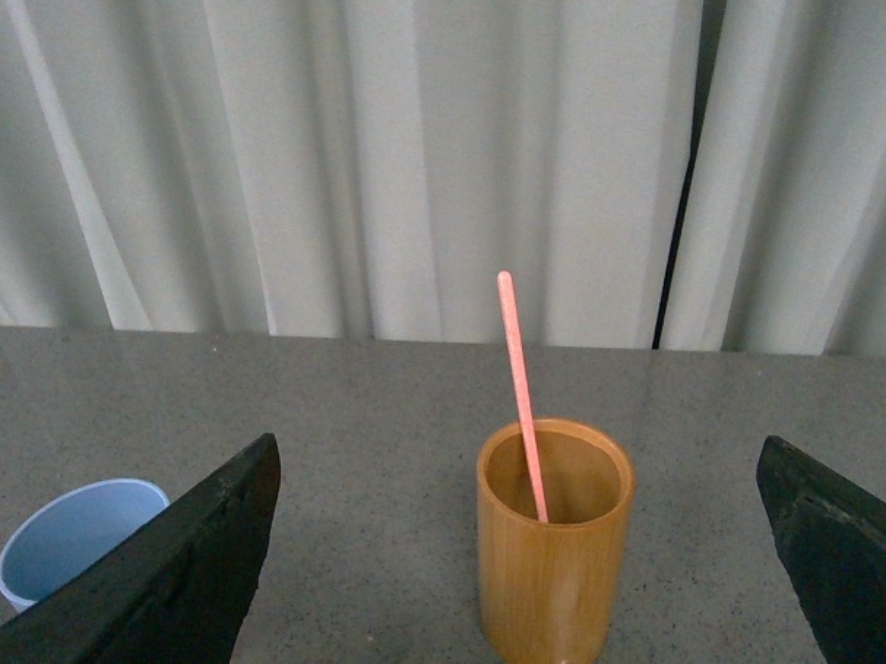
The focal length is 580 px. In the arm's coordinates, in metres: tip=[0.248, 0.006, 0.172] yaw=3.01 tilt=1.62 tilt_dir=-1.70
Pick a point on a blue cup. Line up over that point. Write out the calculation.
Blue cup: pixel (81, 525)
Spot straight below the gripper: below the image
Offset right in the image ≈ -0.225 m
Offset up in the image ≈ 0.154 m
Image right, in the arm's axes = (cos(yaw), sin(yaw)) = (cos(3.01), sin(3.01)) = (-0.991, 0.131)
Image up, in the arm's axes = (-sin(yaw), cos(yaw)) = (-0.131, -0.991)
Move = offset right · image right + offset up · image up = -0.225 · (-0.991, 0.131) + 0.154 · (-0.131, -0.991) = (0.203, -0.182) m
Goal = tip + move = (0.248, 0.006) + (0.203, -0.182) = (0.451, -0.176) m
Distance to move = √(0.203² + (-0.182)²) = 0.273 m
Lined up before the move (within 0.02 m)? 0.273 ≥ 0.02, so no
